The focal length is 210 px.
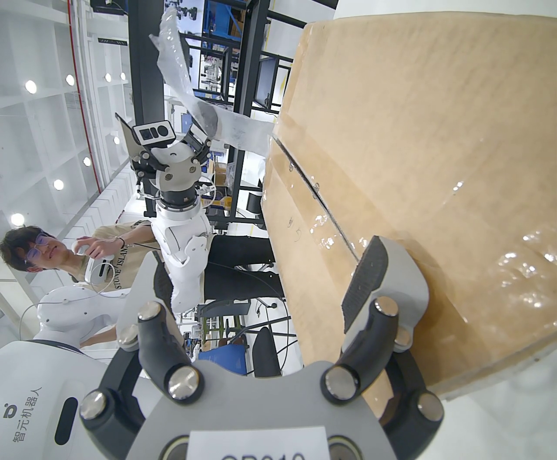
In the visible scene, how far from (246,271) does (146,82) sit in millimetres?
805

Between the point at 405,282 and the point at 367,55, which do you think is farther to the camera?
the point at 367,55

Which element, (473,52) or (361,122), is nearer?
(473,52)

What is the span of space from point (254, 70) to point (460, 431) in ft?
2.749

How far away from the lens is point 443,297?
7.2 cm

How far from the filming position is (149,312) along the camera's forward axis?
0.075 m

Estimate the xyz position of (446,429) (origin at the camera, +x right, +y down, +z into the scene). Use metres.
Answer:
(0.189, 0.221, 0.211)

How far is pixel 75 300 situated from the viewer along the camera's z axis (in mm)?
430

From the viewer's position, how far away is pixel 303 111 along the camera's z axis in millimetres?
208

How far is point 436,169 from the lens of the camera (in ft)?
0.257

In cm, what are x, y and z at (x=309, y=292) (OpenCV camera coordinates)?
(3.0, 5.7, 18.7)

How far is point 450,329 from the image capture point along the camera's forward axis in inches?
2.69

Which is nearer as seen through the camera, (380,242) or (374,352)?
(374,352)

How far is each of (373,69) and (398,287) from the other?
118 millimetres

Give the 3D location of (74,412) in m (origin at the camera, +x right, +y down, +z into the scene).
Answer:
(-0.310, 0.282, 0.292)

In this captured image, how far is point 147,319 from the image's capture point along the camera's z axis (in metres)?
0.073

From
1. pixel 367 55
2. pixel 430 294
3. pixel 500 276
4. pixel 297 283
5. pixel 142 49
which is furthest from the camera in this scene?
pixel 142 49

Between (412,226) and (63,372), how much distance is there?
0.529m

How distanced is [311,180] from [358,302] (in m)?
0.130

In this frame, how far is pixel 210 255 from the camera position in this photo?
38.88 inches

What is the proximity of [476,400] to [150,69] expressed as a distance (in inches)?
39.45

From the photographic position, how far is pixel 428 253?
0.080m

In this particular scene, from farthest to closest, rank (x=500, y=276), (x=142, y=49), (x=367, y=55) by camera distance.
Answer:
(x=142, y=49) > (x=367, y=55) > (x=500, y=276)
